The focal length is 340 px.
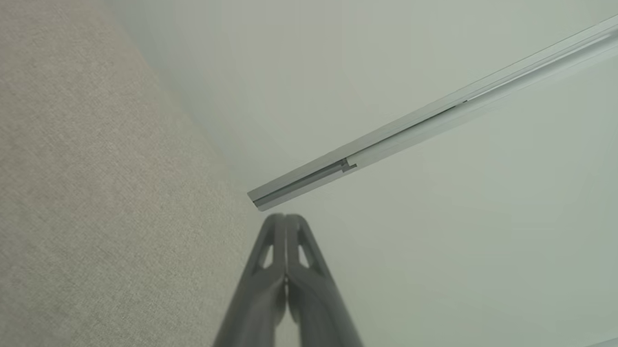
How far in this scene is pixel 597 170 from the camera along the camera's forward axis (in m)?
0.779

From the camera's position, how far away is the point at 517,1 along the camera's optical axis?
62.7cm

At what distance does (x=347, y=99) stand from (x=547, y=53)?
384mm

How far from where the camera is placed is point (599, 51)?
66.1 centimetres

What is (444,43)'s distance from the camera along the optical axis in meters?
0.658

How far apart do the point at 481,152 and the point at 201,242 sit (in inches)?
26.48

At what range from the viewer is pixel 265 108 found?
699 millimetres

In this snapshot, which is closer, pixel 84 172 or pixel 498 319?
pixel 84 172

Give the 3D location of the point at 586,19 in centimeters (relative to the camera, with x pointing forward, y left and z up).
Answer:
(64.2, -50.5, 28.1)

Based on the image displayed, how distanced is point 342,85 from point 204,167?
1.285 ft

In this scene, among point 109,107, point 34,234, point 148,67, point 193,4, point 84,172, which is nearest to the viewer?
point 34,234

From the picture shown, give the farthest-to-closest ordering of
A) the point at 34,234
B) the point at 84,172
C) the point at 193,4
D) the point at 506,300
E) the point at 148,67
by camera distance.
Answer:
the point at 506,300, the point at 193,4, the point at 148,67, the point at 84,172, the point at 34,234

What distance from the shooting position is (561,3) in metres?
0.629

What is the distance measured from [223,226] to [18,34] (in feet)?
0.737

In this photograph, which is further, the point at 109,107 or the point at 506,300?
the point at 506,300

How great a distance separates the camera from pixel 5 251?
0.480 ft

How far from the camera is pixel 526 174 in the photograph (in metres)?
0.785

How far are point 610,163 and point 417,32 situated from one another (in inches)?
21.56

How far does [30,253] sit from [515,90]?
79.8 centimetres

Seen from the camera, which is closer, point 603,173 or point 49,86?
point 49,86

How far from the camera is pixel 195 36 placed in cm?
62.6

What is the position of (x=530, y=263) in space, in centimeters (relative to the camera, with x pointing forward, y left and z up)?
(90.5, -59.1, -24.1)

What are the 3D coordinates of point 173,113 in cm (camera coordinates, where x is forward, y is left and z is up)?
(38.0, 15.3, 6.8)
